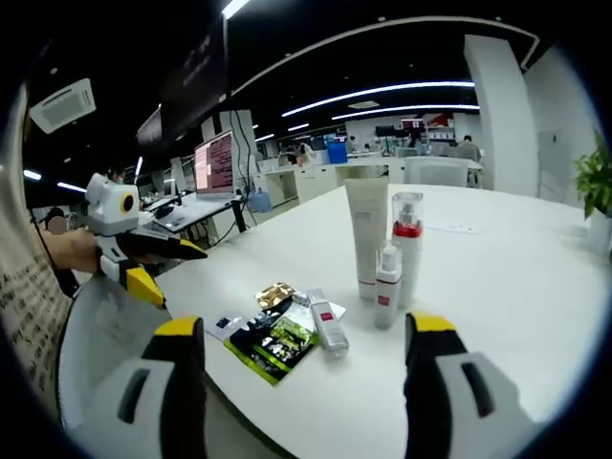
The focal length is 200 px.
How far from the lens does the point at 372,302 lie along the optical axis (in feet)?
0.934

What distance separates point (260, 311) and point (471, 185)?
315.9cm

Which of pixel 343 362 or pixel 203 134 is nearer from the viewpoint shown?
pixel 343 362

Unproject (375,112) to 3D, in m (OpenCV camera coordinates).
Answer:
(2.045, -3.331, 4.790)

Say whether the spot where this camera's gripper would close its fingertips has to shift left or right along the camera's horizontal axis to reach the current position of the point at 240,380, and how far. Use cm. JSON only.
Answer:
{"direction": "left", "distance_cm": 8.9}

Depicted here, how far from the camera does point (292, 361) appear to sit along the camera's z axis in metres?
0.208

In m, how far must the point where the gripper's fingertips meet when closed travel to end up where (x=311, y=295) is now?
0.166

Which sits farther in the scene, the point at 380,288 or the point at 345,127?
the point at 345,127

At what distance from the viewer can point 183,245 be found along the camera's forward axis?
0.259 m

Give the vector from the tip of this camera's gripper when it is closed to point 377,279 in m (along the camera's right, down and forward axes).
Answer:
(0.074, 0.004, 0.089)

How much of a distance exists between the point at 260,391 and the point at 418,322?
0.196 metres

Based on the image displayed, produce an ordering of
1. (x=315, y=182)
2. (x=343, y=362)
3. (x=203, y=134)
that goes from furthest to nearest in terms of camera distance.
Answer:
(x=203, y=134) → (x=315, y=182) → (x=343, y=362)

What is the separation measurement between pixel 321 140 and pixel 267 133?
1531 millimetres

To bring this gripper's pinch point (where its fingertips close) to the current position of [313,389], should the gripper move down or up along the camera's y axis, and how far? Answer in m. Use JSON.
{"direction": "down", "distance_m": 0.122}

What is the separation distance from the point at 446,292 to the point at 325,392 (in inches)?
9.46

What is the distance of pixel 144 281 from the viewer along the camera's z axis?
0.141 m

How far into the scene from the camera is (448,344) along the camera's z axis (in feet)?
0.202

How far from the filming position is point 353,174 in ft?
10.049

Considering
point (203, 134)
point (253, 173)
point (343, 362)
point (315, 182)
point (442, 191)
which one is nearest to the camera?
point (343, 362)

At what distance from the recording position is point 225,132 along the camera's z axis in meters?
0.604

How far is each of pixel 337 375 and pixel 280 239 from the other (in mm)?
445

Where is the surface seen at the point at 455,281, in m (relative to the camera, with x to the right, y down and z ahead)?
(0.265, 0.093, 0.268)

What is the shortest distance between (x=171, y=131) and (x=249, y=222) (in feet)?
8.632

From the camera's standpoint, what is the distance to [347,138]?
5.304 metres

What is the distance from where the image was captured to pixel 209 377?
189 mm

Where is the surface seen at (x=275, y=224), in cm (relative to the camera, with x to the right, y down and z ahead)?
(-10.3, -1.6, 73.4)

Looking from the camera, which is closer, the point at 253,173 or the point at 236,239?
the point at 236,239
